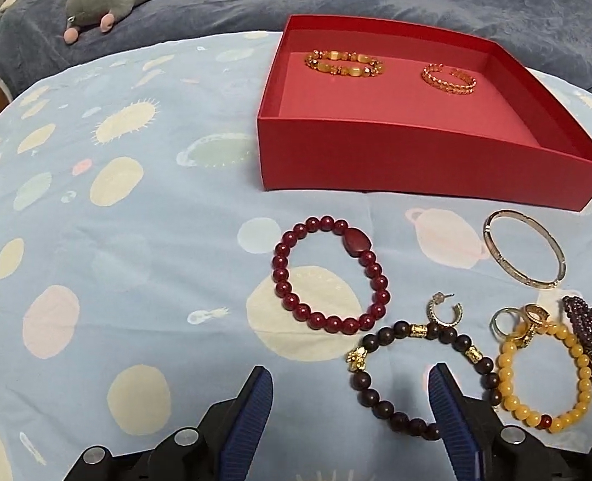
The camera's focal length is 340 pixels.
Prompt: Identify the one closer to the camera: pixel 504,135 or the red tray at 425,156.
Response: red tray at 425,156

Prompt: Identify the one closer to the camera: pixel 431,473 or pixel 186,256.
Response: pixel 431,473

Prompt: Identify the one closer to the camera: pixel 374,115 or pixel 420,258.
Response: pixel 420,258

